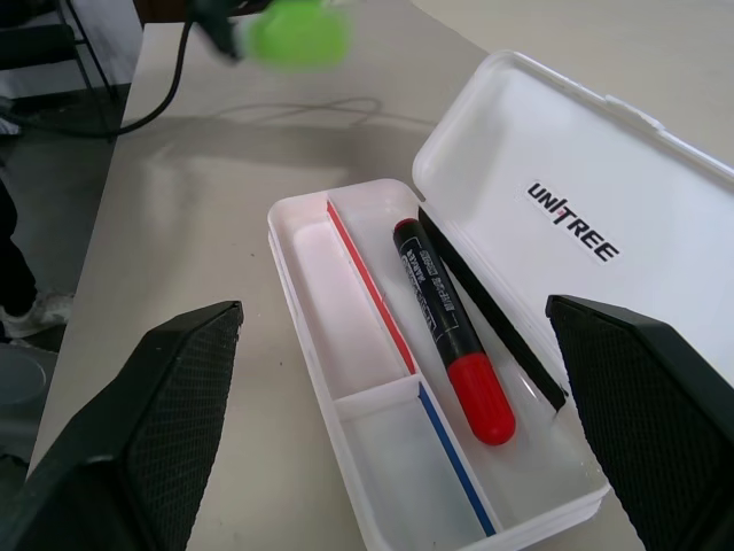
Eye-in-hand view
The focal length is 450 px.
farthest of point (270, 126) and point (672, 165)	Point (270, 126)
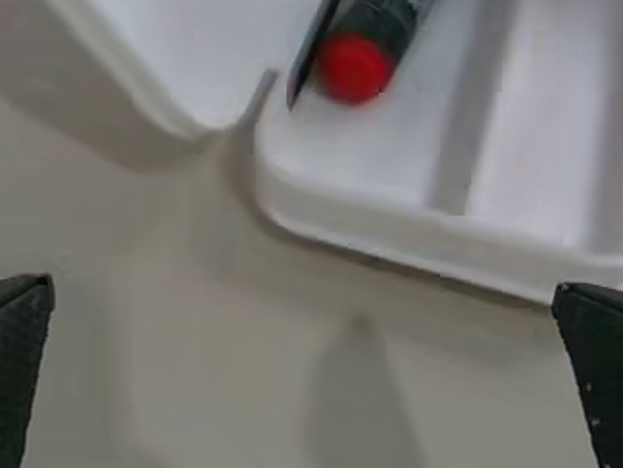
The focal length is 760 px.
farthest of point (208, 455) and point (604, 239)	Point (604, 239)
